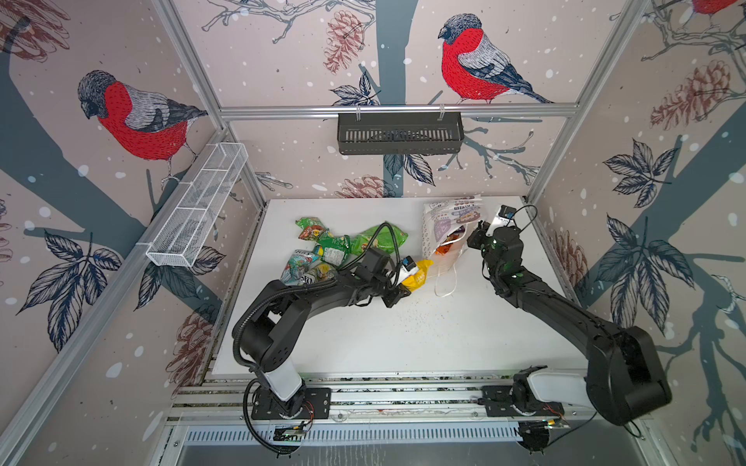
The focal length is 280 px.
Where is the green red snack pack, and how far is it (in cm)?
(312, 228), 105.6 cm
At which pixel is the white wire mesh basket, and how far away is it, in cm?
(176, 245), 70.0 cm
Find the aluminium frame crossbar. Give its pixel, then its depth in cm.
(225, 112), 93.4 cm
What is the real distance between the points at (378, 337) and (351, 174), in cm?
64.9
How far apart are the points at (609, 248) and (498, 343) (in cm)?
42.5
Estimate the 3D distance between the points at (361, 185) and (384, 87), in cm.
41.4
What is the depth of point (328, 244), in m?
1.019
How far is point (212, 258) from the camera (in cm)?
93.7
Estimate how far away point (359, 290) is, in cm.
66.6
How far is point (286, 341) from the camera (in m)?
0.468
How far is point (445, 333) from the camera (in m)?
0.867
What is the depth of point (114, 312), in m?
0.553
